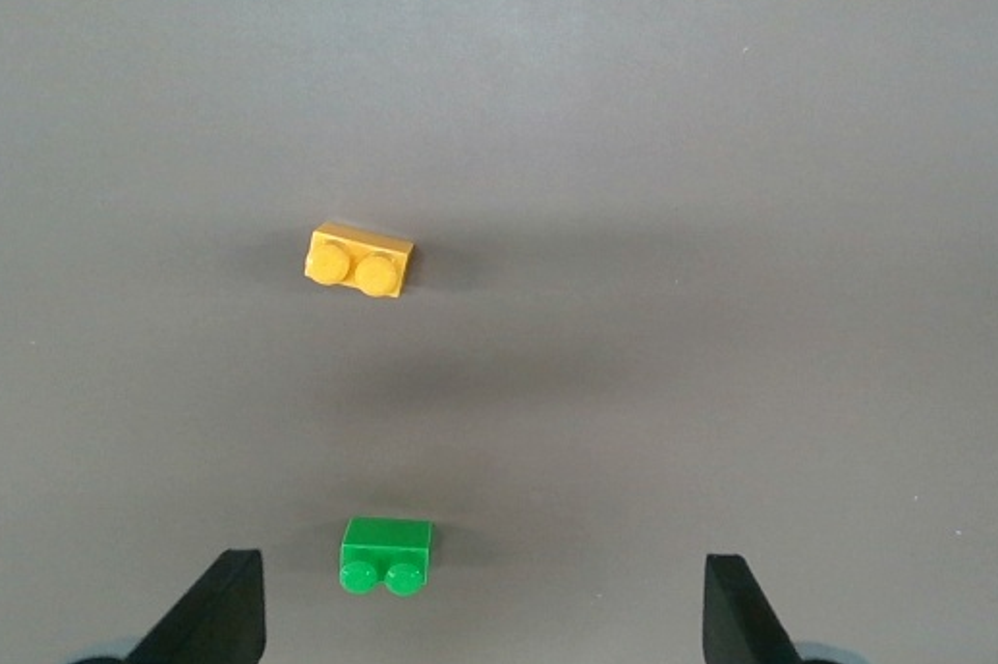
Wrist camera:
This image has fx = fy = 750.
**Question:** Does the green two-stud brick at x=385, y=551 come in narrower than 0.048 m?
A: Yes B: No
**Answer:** B

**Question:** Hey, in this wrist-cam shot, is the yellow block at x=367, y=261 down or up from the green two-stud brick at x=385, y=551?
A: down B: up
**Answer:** B

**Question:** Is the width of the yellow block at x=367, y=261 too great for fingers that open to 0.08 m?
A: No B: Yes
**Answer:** A

